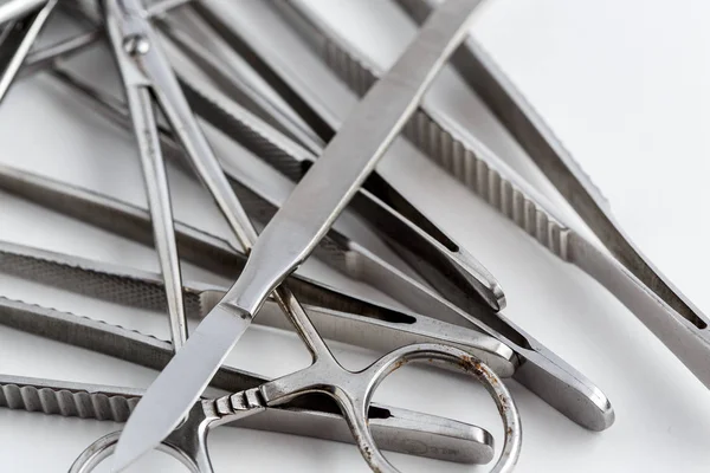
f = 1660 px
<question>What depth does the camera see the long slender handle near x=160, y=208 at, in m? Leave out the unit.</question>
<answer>0.353</answer>
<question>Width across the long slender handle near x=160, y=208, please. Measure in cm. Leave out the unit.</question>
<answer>0.4</answer>
